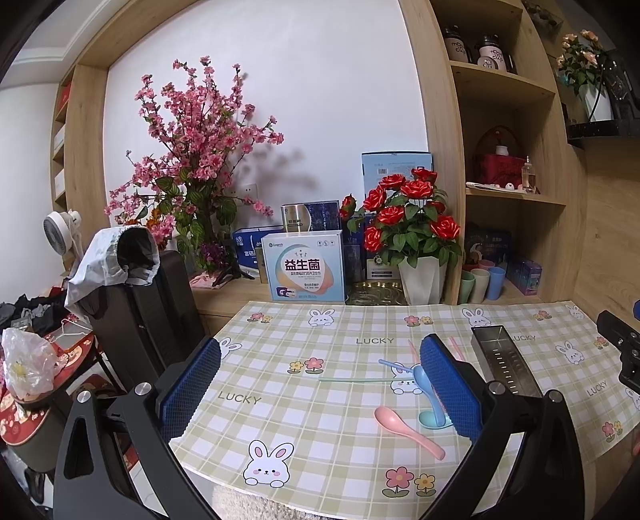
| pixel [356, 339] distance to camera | 23.2 inches |
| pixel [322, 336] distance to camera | 24.1 inches |
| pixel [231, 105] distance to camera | 36.6 inches |
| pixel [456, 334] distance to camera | 21.3 inches |
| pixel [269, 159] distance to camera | 39.9 inches |
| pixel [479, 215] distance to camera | 33.5 inches |
